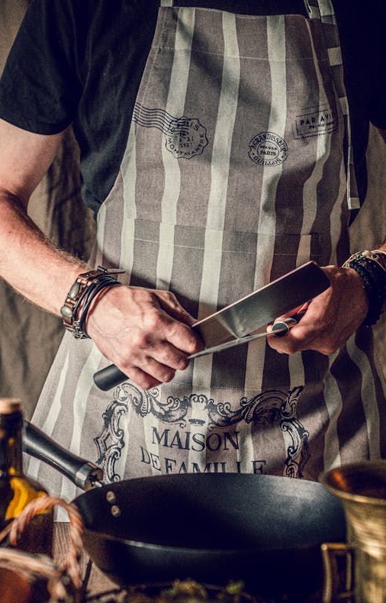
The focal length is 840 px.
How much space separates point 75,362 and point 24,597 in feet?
2.84

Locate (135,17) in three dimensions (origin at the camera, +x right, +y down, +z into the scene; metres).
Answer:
(-0.10, -0.51, 1.52)

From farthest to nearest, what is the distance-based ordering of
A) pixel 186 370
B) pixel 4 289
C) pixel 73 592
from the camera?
pixel 4 289 → pixel 186 370 → pixel 73 592

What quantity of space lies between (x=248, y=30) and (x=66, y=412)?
767 mm

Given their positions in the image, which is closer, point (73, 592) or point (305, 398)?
point (73, 592)

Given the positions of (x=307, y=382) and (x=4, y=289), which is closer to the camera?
(x=307, y=382)

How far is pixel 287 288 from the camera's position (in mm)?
1202

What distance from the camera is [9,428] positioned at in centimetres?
92

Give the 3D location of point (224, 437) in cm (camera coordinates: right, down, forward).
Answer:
(5, 23, 142)

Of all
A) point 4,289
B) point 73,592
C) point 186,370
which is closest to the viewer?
point 73,592

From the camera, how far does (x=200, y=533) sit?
105cm

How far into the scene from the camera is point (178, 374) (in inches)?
56.9

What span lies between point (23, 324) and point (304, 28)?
110 cm

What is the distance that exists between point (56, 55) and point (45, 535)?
90 cm

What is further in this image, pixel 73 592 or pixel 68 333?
pixel 68 333

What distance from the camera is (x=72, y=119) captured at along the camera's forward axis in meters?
1.60

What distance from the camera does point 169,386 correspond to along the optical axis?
145cm

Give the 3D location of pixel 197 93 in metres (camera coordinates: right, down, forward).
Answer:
(0.01, -0.37, 1.50)

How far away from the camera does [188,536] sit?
105 cm

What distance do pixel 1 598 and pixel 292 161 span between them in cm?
98

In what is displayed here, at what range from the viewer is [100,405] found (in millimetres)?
1501

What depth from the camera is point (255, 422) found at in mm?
1438

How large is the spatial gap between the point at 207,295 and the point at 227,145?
0.27 metres
